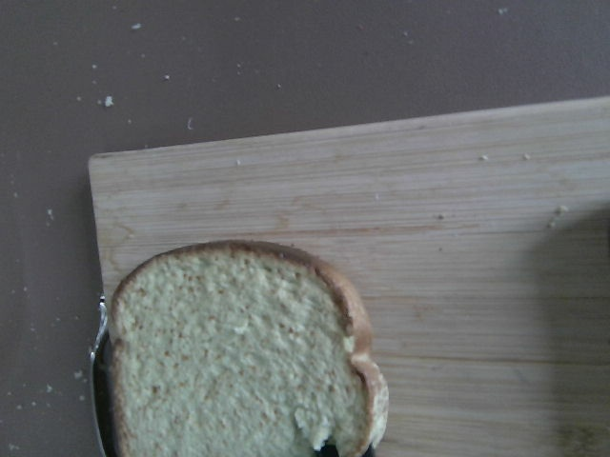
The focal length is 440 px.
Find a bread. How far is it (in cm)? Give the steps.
Position in the image: (240, 337)
Endpoints: (112, 348), (369, 348)
Size in the image = 369 - 112 = 257 px
Physical size ≈ 10.4 cm
Depth = focal length * physical size / size in the image = 440 * 10.4 / 257 = 17.8 cm
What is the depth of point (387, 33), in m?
0.17
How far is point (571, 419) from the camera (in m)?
0.15
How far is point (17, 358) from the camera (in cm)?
24.1
